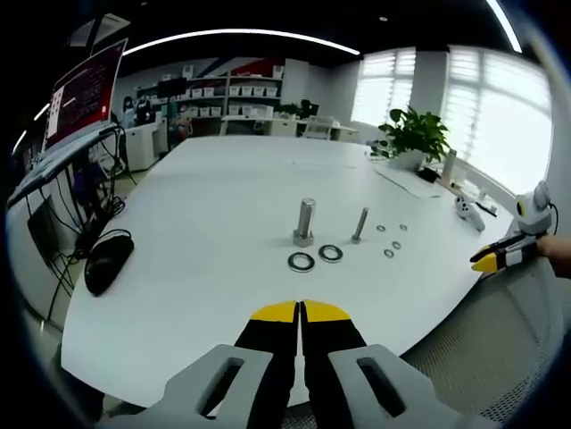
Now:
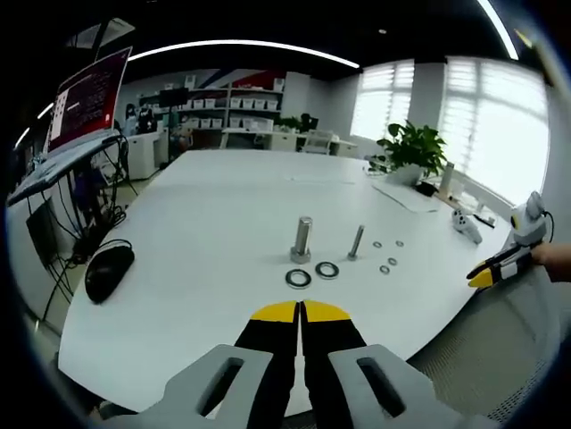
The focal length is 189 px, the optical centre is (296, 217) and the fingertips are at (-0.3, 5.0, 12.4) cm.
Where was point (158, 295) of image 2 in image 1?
[158, 284]
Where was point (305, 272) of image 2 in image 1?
[308, 255]
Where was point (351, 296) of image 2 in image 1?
[354, 281]
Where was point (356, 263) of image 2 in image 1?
[360, 246]
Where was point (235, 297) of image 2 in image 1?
[236, 283]
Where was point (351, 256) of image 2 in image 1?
[354, 239]
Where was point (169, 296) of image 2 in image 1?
[170, 284]
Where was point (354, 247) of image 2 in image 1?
[358, 229]
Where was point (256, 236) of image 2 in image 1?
[257, 220]
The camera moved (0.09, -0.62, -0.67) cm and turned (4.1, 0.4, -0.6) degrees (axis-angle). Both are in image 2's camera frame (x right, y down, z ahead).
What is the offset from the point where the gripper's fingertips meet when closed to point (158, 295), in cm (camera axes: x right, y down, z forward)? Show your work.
Match in image 1: (158, 284)
Lens distortion: too large to triangulate
Estimated depth: about 18.0 cm
Right of the camera: about -17.8 cm
Down from the camera: about 10.0 cm
Offset = (right, down, depth) - fingertips = (-17.8, 10.0, 18.0) - (-0.3, 5.0, 12.4) = (-17.5, 5.0, 5.6) cm
Between the fingers? no
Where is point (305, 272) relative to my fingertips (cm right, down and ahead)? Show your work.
Match in image 1: (308, 255)
Lens distortion: small
Without the rotation = (308, 255) rotated by (-4.1, -0.4, 0.6) degrees = (306, 269)
Disparity in y = 269 - 272 = -3 px, too small to triangulate
Estimated depth: about 26.7 cm
Right of the camera: about 1.4 cm
Down from the camera: about 7.9 cm
Offset = (right, down, depth) - fingertips = (1.4, 7.9, 26.7) - (-0.3, 5.0, 12.4) = (1.7, 2.9, 14.3) cm
Between the fingers? no
